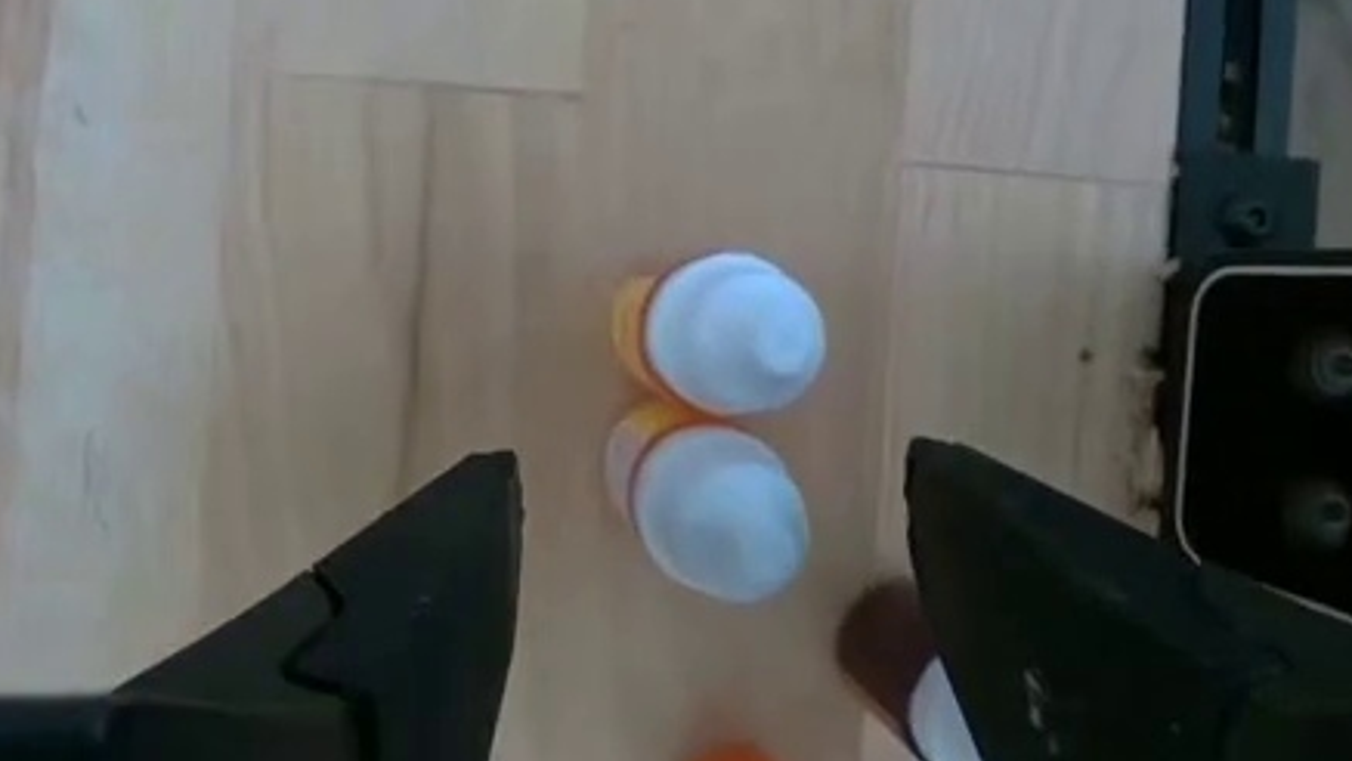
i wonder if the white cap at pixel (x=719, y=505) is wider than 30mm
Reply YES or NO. NO
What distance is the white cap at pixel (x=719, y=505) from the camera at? 4in
